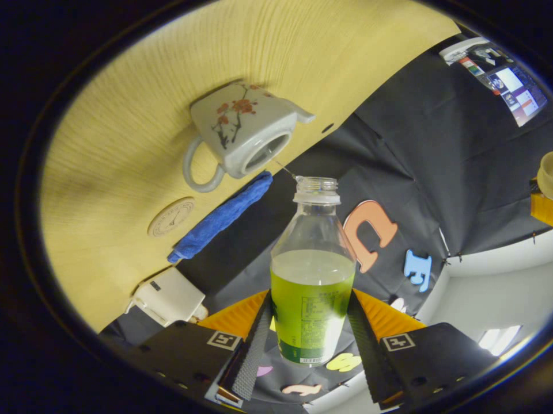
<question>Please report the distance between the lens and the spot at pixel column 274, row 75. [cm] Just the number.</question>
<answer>13.7</answer>
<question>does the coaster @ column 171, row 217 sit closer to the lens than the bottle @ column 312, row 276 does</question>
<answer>no</answer>
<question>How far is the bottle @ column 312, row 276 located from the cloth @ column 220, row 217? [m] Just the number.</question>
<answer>0.408</answer>
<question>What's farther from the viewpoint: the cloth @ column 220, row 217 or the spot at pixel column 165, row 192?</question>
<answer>cloth @ column 220, row 217</answer>
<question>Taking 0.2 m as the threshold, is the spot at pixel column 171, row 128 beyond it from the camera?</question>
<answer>no</answer>
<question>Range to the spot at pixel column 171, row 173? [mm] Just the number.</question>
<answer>181</answer>
